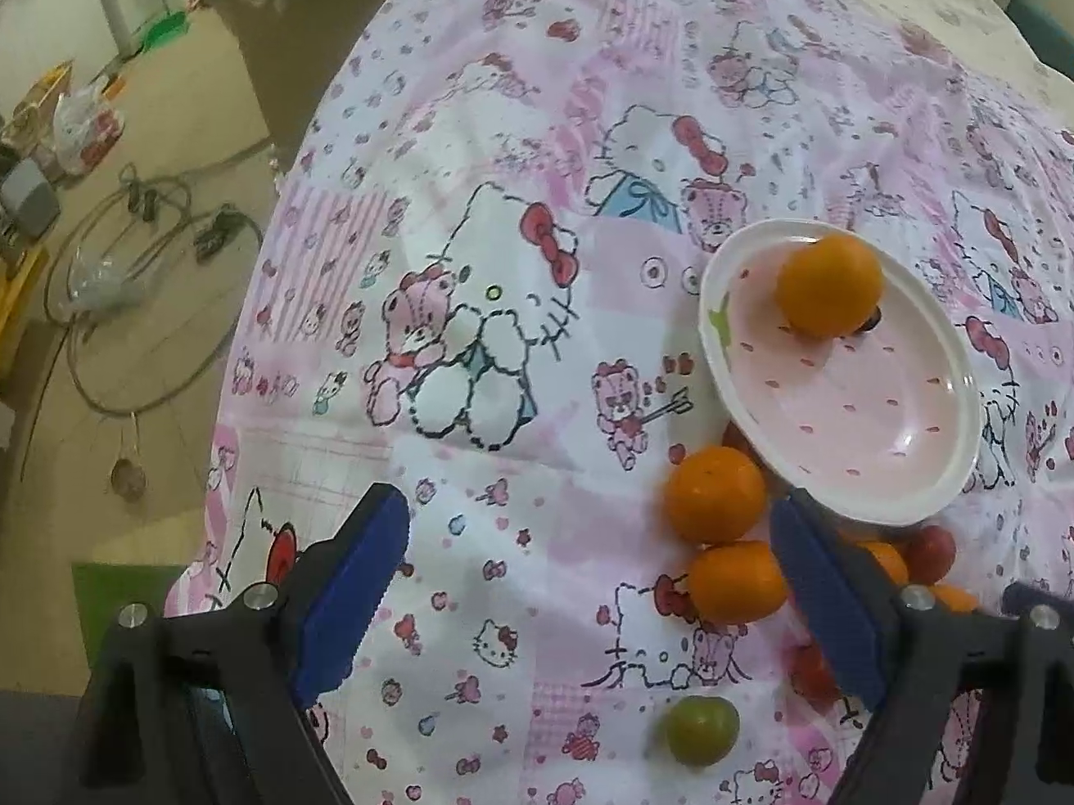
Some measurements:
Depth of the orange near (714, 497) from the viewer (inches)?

7.8 inches

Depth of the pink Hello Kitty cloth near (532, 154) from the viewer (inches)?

10.9 inches

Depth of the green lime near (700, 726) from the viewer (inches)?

6.0 inches

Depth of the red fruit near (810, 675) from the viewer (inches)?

7.0 inches

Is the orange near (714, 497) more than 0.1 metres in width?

no

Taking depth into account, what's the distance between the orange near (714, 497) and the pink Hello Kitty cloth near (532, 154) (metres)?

0.211 metres

